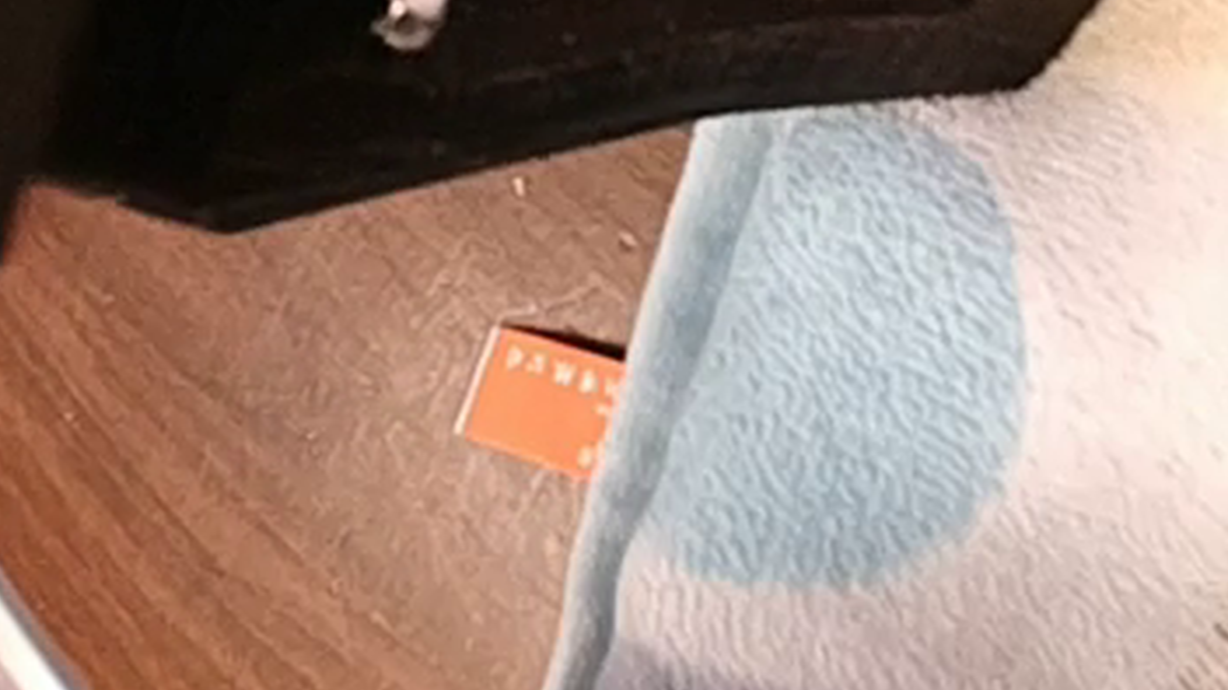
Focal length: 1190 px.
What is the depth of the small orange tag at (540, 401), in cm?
15.9
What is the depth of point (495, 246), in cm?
16.1
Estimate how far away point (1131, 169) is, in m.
0.115
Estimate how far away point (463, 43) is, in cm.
7.6
